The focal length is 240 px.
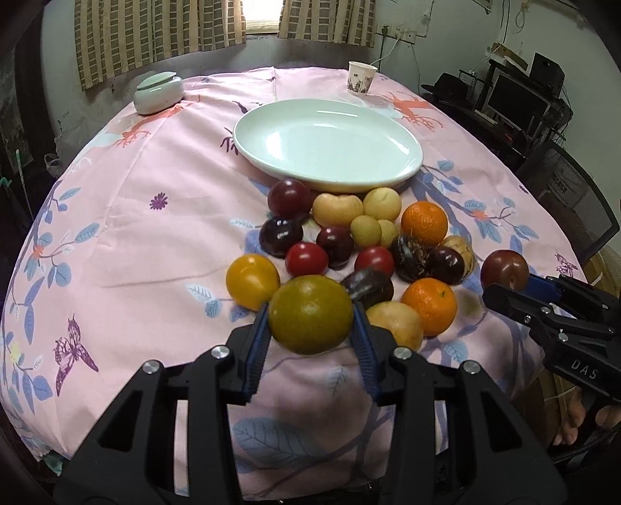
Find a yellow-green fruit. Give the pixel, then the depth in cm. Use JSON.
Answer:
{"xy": [310, 313], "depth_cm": 9.8}

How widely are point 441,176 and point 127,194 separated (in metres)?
0.436

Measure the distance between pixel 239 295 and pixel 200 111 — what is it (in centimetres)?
43.5

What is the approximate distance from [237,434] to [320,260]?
134 millimetres

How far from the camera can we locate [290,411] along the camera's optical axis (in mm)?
117

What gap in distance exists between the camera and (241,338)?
8.9 centimetres

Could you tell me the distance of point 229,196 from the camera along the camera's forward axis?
0.242 metres

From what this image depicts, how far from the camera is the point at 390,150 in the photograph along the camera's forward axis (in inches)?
12.63

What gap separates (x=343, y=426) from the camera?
11.0cm

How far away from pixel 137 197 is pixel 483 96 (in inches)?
72.77

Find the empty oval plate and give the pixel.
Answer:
(403, 170)

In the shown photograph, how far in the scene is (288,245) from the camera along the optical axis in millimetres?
188

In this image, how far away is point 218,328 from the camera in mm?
157

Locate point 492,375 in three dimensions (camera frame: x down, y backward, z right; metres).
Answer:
(0.096, -0.119, 0.136)

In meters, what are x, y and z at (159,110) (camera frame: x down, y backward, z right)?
(-0.330, -0.425, -0.366)

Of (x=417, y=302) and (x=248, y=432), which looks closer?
(x=248, y=432)

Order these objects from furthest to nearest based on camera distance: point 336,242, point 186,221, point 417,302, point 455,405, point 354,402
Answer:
point 186,221 > point 336,242 > point 417,302 > point 354,402 > point 455,405

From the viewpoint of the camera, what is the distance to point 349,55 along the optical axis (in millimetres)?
960
